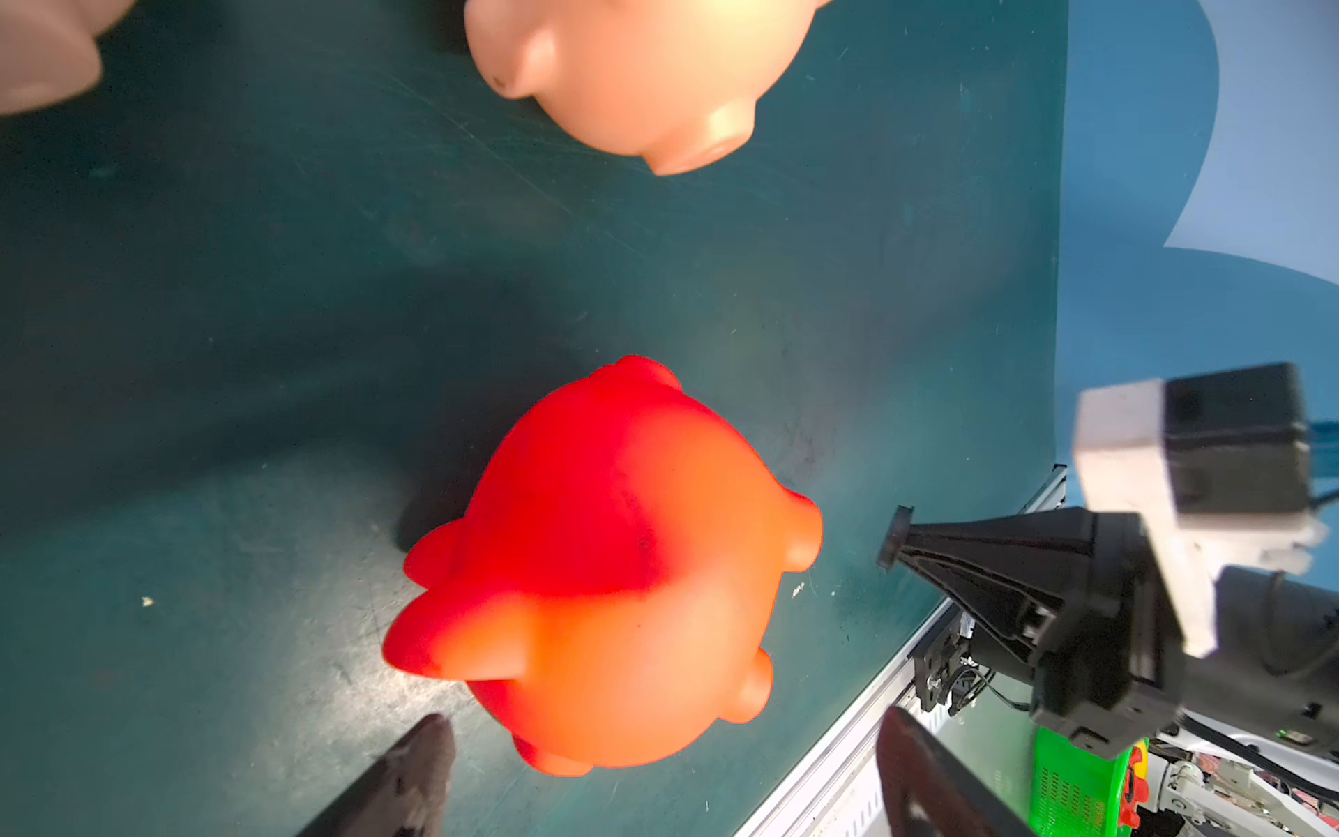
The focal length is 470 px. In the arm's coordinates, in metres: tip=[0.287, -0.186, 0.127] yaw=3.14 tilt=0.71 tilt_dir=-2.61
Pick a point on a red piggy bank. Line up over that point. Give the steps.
Red piggy bank: pixel (602, 577)
Going straight down, the gripper lands at: (619, 657)
Gap right in the picture ≈ -0.003 m
Gap up in the picture ≈ 0.018 m
Picture right, in the arm's axes = (cos(yaw), sin(yaw)) = (cos(3.14), sin(3.14)) = (-1.000, 0.002)
Picture up, in the arm's axes = (-sin(yaw), cos(yaw)) = (-0.002, -1.000)
Move = gap right × picture right + gap up × picture up = -0.003 × (-1.000, 0.002) + 0.018 × (-0.002, -1.000) = (0.003, -0.018) m
Goal = tip + move = (0.287, -0.186) + (0.003, -0.018) = (0.290, -0.204) m
Distance to move = √(0.003² + (-0.018)²) = 0.018 m
Lined up before the move (within 0.02 m)? 0.018 < 0.02, so yes
